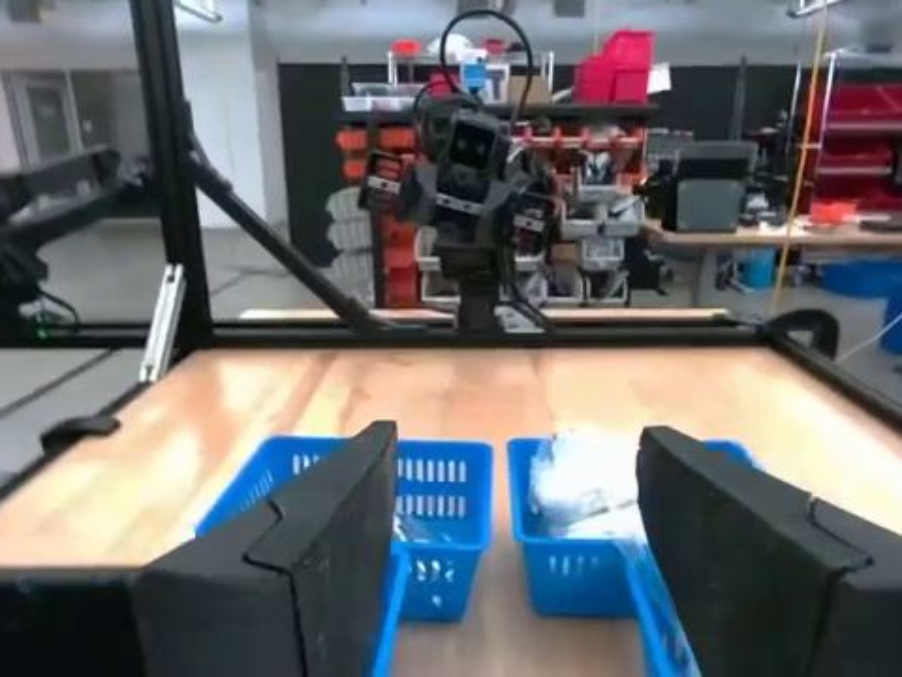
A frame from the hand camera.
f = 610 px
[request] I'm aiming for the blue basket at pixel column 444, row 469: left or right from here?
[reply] left
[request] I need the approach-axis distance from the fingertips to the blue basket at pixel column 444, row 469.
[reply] about 25.0 cm
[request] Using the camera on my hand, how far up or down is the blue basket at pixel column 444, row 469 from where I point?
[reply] 16.5 cm down
